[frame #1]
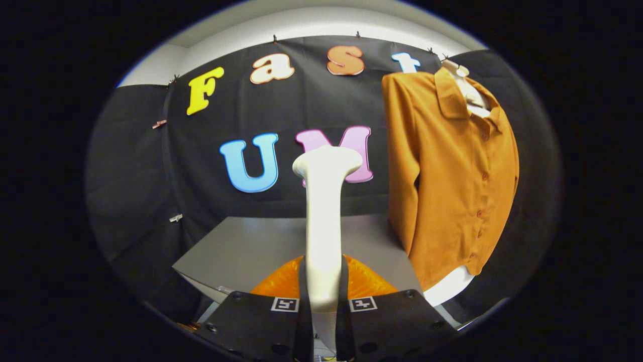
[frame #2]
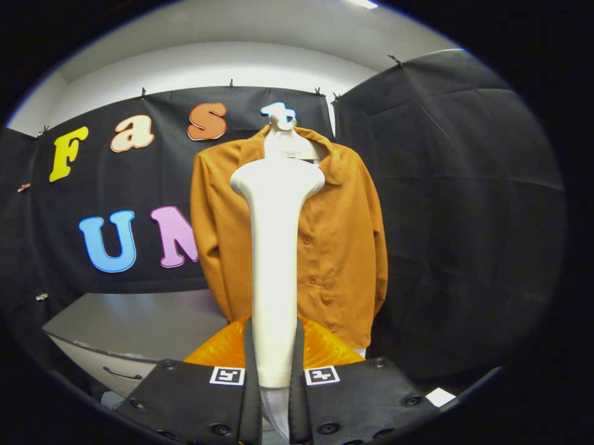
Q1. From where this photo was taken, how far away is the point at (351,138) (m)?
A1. 1.141 m

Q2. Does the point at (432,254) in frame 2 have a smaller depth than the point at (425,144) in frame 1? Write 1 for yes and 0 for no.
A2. 0

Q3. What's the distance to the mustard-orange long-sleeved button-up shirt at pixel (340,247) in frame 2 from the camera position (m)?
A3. 0.454 m

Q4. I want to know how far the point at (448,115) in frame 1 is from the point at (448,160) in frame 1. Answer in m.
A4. 0.099 m

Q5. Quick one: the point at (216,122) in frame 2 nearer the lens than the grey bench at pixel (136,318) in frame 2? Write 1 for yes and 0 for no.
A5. 0

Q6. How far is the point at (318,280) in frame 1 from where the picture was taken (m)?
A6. 0.098 m

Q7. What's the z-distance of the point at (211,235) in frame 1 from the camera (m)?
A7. 0.383 m

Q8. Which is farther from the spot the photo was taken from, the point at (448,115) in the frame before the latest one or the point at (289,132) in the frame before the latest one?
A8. The point at (289,132) in the frame before the latest one

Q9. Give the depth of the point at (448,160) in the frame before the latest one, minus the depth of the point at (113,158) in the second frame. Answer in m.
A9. -0.378 m

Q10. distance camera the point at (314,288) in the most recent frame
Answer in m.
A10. 0.427 m

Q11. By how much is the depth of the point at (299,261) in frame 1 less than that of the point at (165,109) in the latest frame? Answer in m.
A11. 0.615 m

